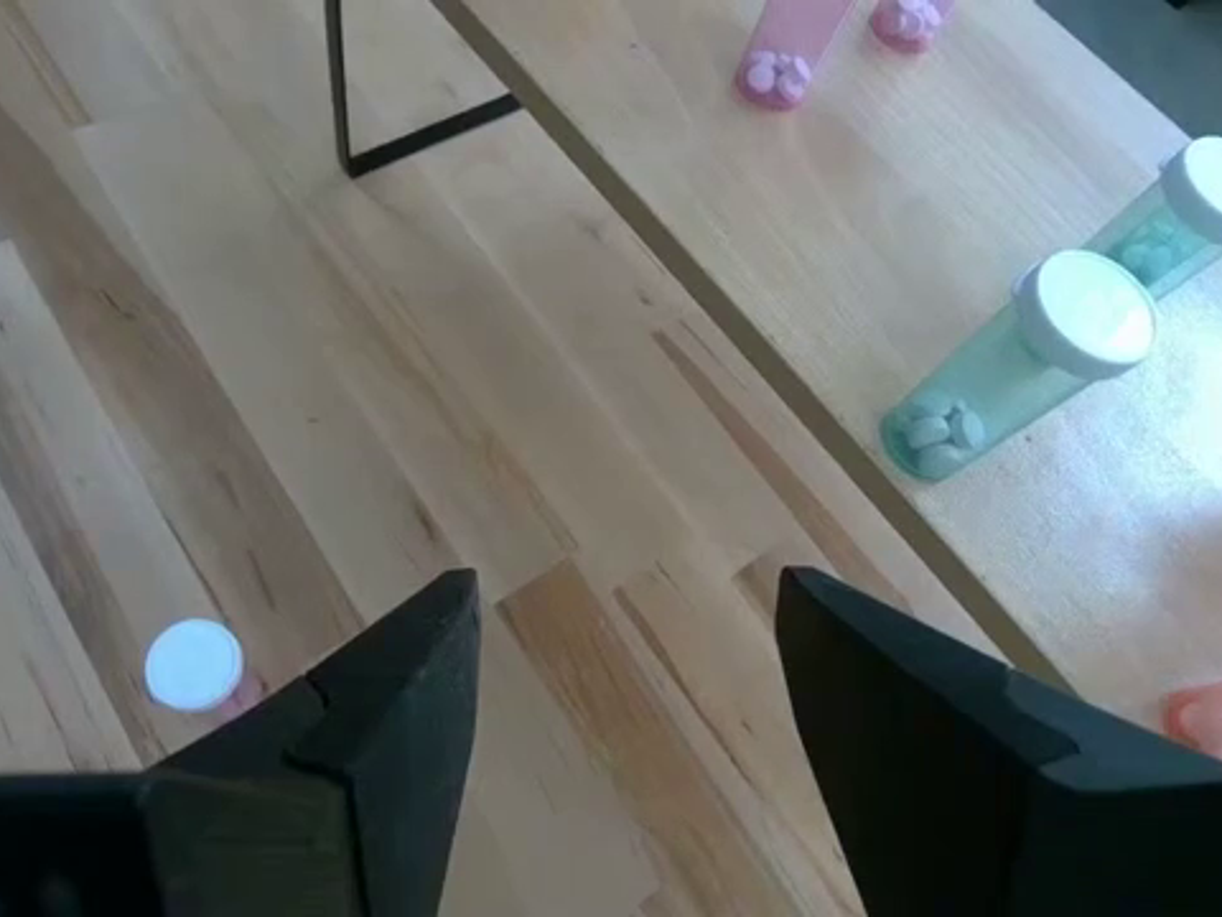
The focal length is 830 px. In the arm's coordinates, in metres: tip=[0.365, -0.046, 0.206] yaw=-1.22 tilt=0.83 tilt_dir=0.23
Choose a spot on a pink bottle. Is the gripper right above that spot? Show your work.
Pink bottle: pixel (777, 87)
Where the gripper would land: (515, 770)
Offset right in the picture: about 0.064 m
Offset up in the picture: about 0.185 m
Picture right, in the arm's axes = (cos(yaw), sin(yaw)) = (cos(-1.22), sin(-1.22)) = (0.344, -0.939)
Picture up, in the arm's axes = (-sin(yaw), cos(yaw)) = (0.939, 0.344)
Move = offset right * picture right + offset up * picture up = 0.064 * (0.344, -0.939) + 0.185 * (0.939, 0.344) = (0.196, 0.004) m
Goal = tip + move = (0.365, -0.046) + (0.196, 0.004) = (0.561, -0.042) m
Distance to move = sqrt(0.196^2 + 0.004^2) = 0.196 m
Lined up (within 0.02 m)? 0.196 >= 0.02, so no
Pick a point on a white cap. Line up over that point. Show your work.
White cap: pixel (1083, 296)
Where the gripper would land: (515, 770)
Offset right in the picture: about 0.090 m
Offset up in the picture: about 0.066 m
Picture right, in the arm's axes = (cos(yaw), sin(yaw)) = (cos(-1.22), sin(-1.22)) = (0.344, -0.939)
Picture up, in the arm's axes = (-sin(yaw), cos(yaw)) = (0.939, 0.344)
Move = offset right * picture right + offset up * picture up = 0.090 * (0.344, -0.939) + 0.066 * (0.939, 0.344) = (0.093, -0.062) m
Goal = tip + move = (0.365, -0.046) + (0.093, -0.062) = (0.458, -0.108) m
Distance to move = sqrt(0.093^2 + (-0.062)^2) = 0.112 m
Lined up before the move (within 0.02 m)? 0.112 >= 0.02, so no
